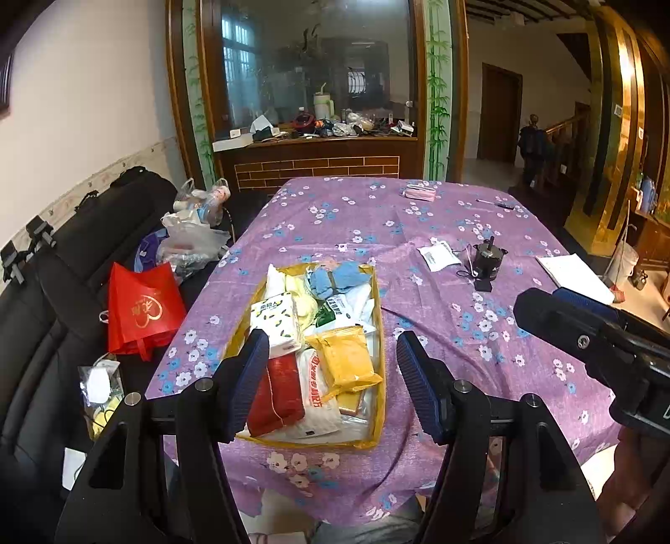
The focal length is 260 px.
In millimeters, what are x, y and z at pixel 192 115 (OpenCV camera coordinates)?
(-920, -1049, 1284)

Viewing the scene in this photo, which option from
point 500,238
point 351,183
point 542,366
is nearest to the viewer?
point 542,366

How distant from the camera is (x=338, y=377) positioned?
0.234m

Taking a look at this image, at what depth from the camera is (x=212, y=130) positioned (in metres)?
1.263

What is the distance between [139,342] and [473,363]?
2.802ft

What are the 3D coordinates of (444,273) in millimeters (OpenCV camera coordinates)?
(216, -2, 463)

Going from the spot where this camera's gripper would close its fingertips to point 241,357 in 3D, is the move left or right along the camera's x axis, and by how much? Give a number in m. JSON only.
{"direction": "left", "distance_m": 0.035}

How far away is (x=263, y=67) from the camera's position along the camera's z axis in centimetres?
118.8

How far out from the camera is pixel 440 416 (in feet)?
0.214

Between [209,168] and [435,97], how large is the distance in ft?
5.018

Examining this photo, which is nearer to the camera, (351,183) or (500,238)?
(500,238)

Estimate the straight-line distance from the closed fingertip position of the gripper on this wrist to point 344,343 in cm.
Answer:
14.2

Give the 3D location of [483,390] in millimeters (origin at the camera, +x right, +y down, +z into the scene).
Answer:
(196, 150, 267)

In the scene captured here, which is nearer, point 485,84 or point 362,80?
point 362,80

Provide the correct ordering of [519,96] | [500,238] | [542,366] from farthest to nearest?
[519,96] → [500,238] → [542,366]

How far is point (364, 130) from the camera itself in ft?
4.127

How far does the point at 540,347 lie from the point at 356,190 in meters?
0.681

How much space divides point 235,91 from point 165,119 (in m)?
0.568

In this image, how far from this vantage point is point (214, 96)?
1177 mm

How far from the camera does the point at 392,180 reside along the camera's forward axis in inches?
33.08

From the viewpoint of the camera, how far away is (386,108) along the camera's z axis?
1267 millimetres

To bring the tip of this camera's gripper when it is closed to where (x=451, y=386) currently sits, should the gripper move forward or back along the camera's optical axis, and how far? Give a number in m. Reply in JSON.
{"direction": "back", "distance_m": 0.057}

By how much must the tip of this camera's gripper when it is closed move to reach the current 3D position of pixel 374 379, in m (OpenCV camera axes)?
(0.043, 0.070, 0.111)

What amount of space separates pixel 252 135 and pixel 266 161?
0.188 m

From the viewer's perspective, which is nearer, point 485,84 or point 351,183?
point 351,183

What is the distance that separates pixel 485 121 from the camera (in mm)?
3471

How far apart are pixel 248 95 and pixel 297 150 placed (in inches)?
22.80
